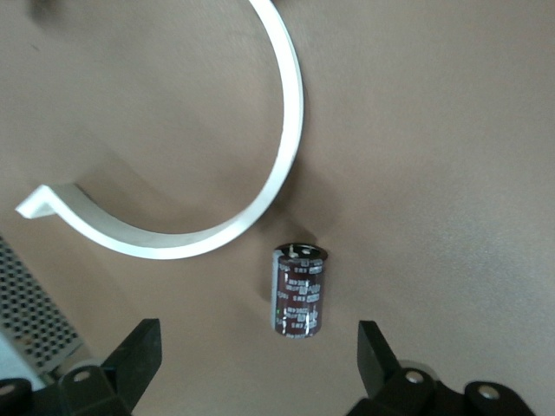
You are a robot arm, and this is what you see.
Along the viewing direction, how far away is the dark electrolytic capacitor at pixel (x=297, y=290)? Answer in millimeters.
Maybe 180 millimeters.
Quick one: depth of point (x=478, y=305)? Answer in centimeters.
That's 19.8 centimeters.
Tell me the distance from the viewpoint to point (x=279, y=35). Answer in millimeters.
The camera is 158 millimeters from point (x=279, y=35).
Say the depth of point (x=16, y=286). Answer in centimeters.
Its depth is about 22.5 centimeters.
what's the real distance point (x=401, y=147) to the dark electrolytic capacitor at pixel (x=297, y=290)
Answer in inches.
About 3.7 inches apart.
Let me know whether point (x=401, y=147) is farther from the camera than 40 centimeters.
No
